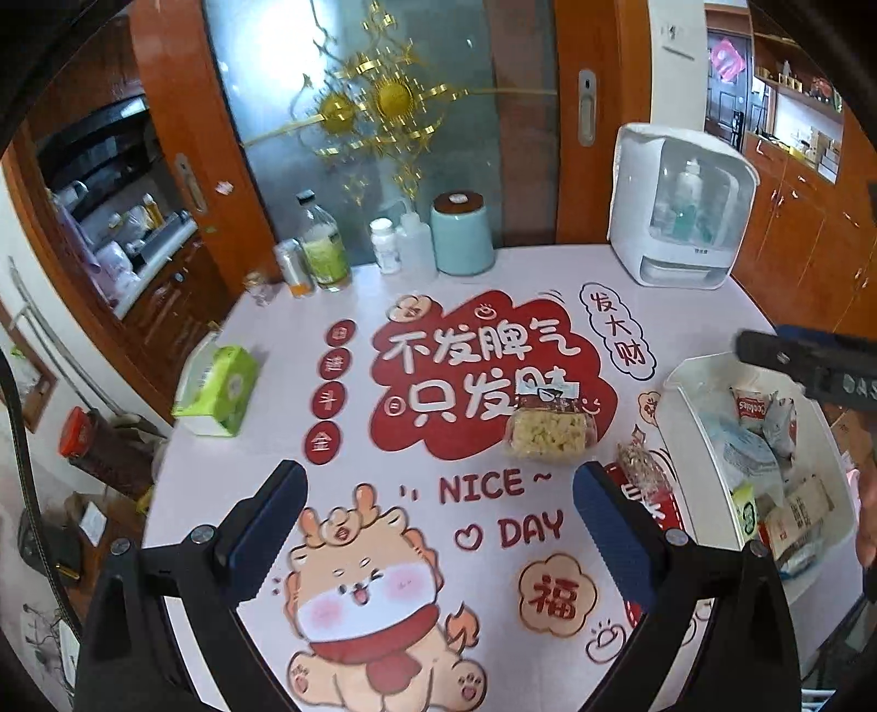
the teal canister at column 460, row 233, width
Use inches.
3.9 inches
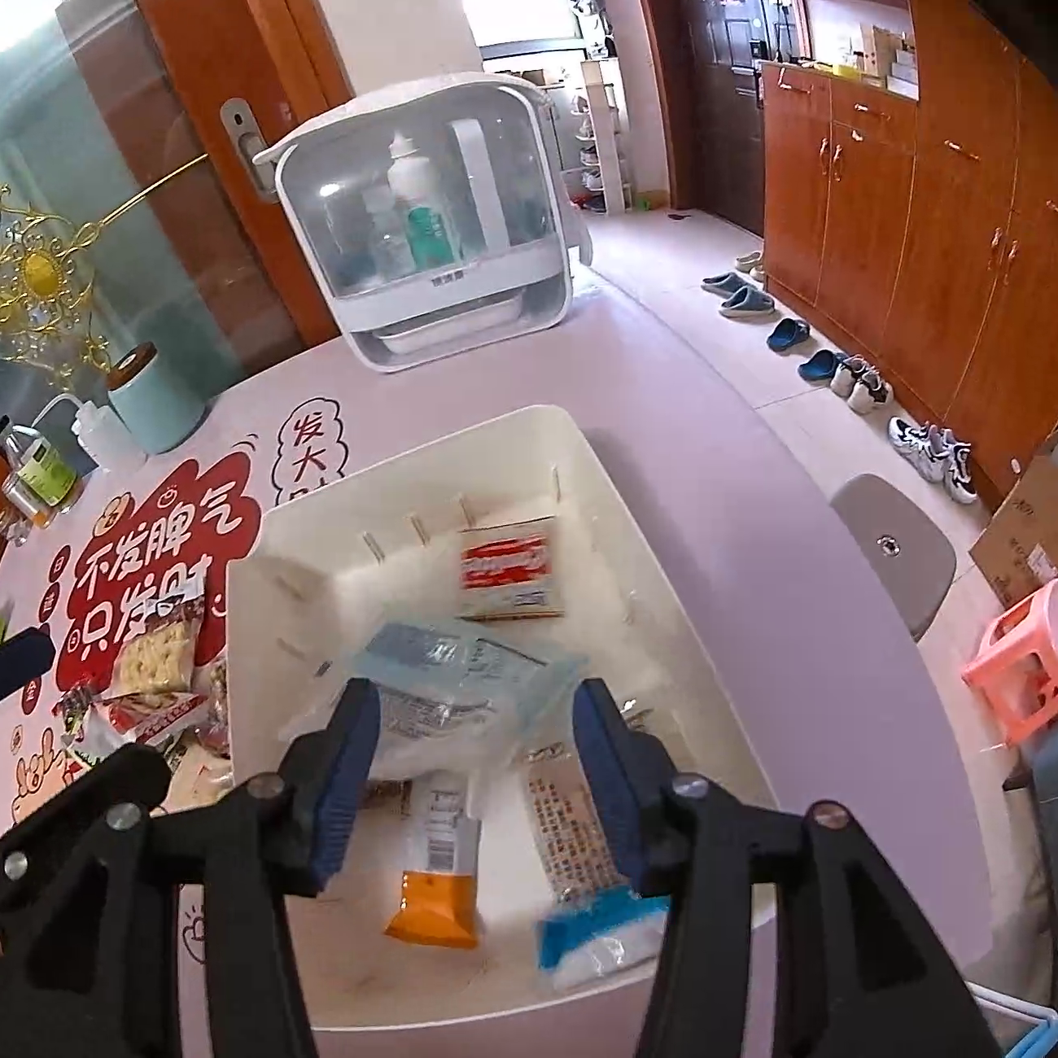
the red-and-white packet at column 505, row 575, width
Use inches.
2.5 inches
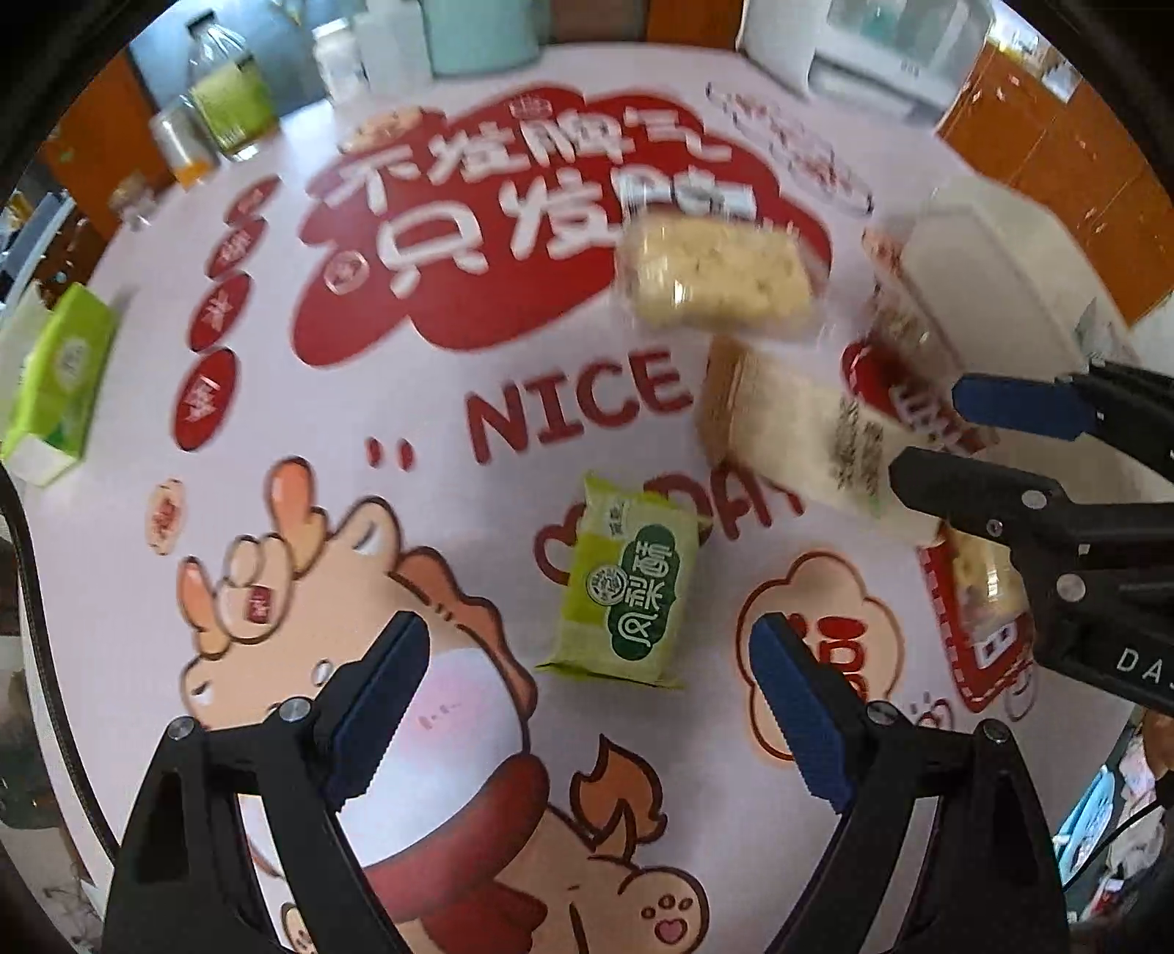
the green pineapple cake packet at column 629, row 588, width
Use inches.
1.5 inches
